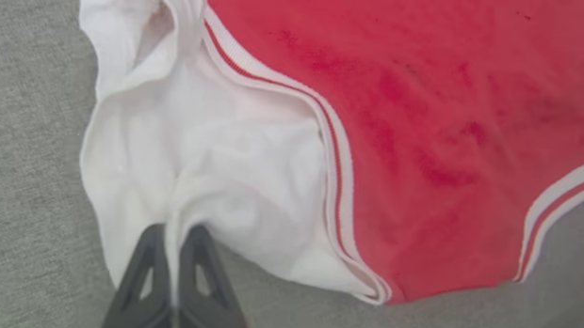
<question>delta depth the surface at x=532, y=100 vs the surface at x=67, y=317, in centimetres?</question>
<answer>10.2</answer>
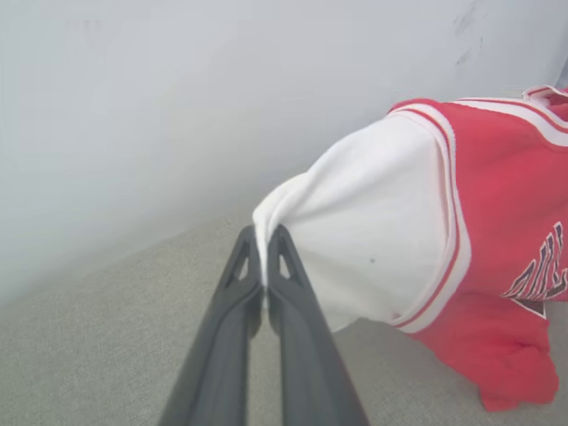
<question>delta depth the surface at x=267, y=147 vs the surface at x=84, y=69, in centimetres?</question>
<answer>21.4</answer>
